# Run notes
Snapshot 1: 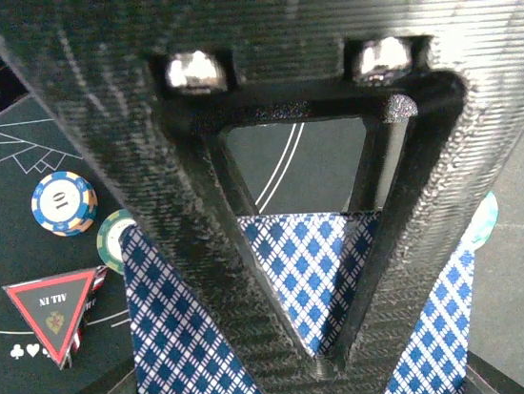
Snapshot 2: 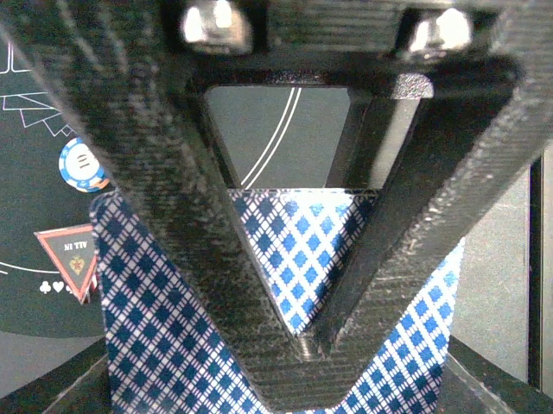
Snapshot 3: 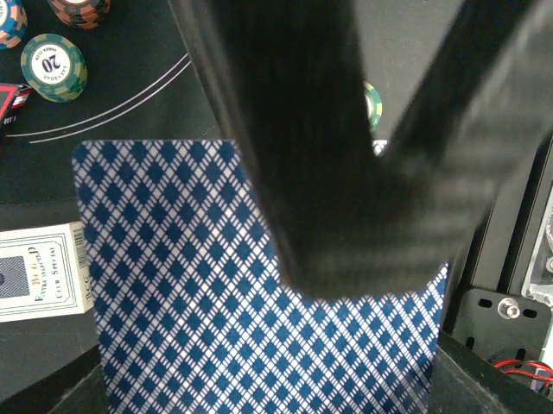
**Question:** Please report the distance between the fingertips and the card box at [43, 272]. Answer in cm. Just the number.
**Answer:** 21.6

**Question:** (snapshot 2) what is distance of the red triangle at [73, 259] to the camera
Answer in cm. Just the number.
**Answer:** 25.4

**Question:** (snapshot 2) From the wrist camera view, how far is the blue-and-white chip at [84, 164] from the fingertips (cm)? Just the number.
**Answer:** 22.7

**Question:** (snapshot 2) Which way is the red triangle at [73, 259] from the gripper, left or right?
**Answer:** left

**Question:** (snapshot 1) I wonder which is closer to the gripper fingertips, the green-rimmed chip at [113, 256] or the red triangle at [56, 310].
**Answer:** green-rimmed chip

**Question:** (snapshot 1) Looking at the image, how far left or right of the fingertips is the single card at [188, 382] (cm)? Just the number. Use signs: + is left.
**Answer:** +2.2

